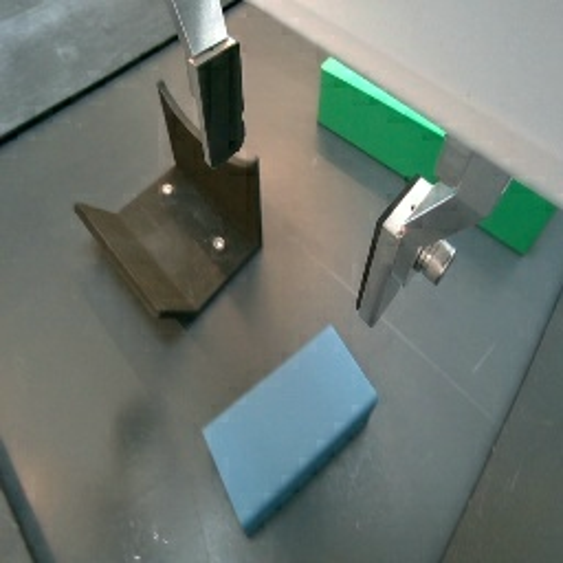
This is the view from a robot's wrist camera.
**Question:** Out of the surface at column 346, row 137 and the surface at column 293, row 227, which one is the farther away?
**Answer:** The surface at column 346, row 137.

**Question:** For this image, determine the depth of the surface at column 58, row 192. Measure in millimetres.
**Answer:** About 346 mm.

**Question:** Guess how far the surface at column 390, row 484 is from the lens. Measure in millimetres.
**Answer:** About 221 mm.

**Question:** Give me the range from the camera to the surface at column 469, row 249. Measure in millimetres.
**Answer:** About 307 mm.

**Question:** camera distance: the surface at column 372, row 374 less than the surface at column 493, row 240?
**Answer:** Yes.

